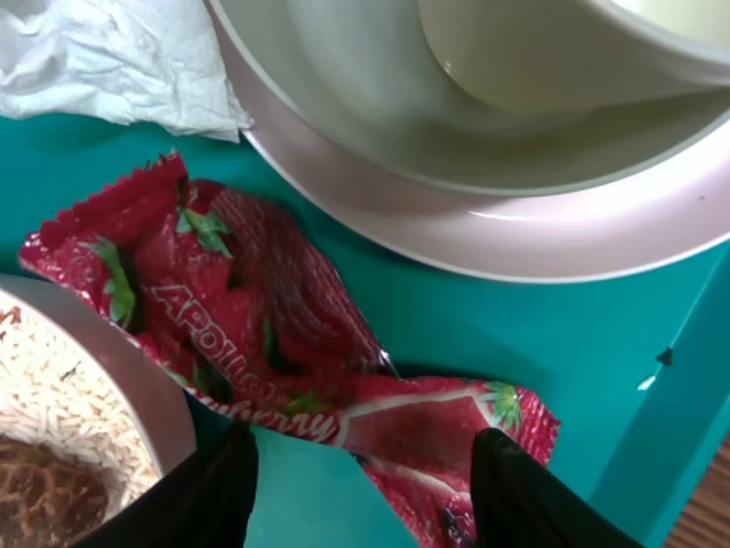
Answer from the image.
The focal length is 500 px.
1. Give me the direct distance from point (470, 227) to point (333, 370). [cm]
5
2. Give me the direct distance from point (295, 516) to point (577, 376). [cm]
10
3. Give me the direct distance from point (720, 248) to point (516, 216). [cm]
6
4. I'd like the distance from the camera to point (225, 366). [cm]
10
